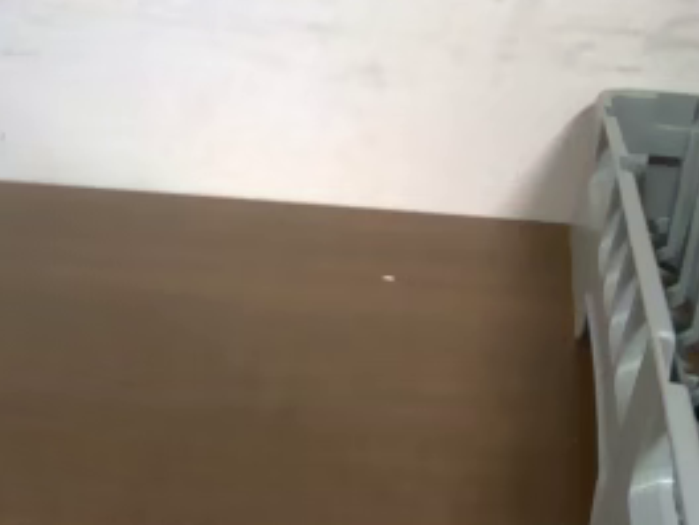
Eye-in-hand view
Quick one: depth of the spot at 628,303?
13 inches
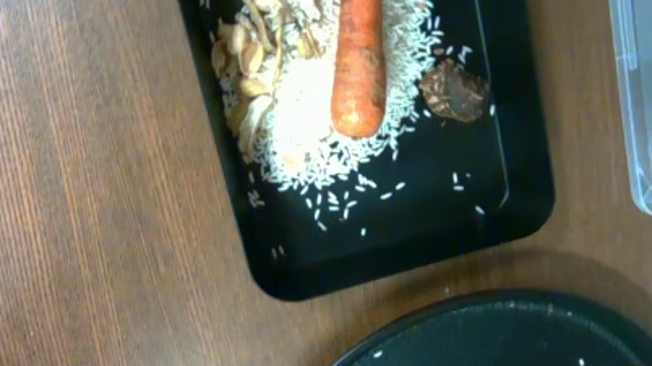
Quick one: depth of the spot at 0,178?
12 inches
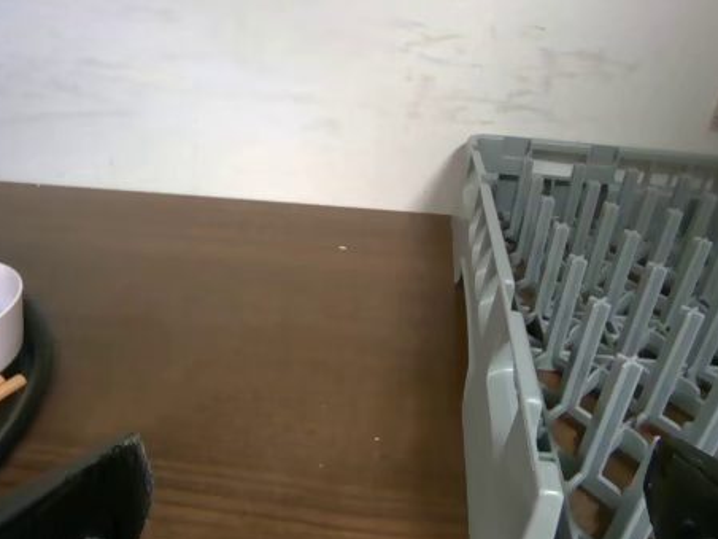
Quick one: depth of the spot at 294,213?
24 inches
